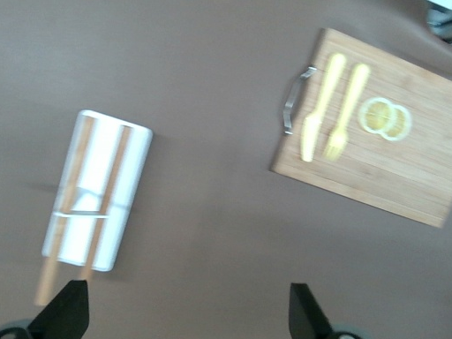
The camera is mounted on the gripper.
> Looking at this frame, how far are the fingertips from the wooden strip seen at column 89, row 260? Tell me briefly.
323 millimetres, roughly.
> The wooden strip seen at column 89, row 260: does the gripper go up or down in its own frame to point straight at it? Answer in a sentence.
Shift down.
